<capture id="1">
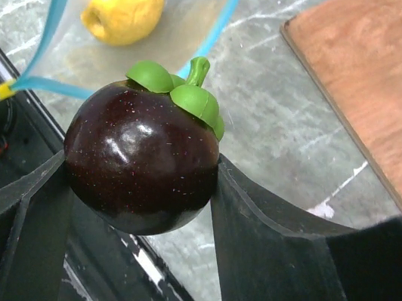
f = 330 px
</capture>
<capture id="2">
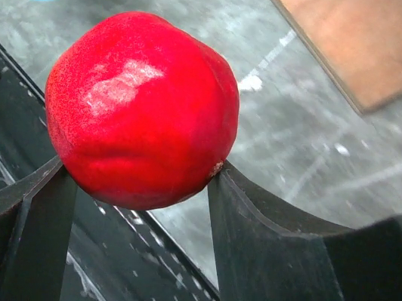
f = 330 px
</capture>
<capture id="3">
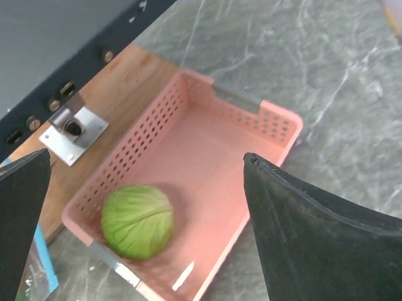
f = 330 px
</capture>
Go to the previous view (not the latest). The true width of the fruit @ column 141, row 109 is 6.9 centimetres.
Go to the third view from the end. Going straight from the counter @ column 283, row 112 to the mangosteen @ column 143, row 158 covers 21.6 centimetres.
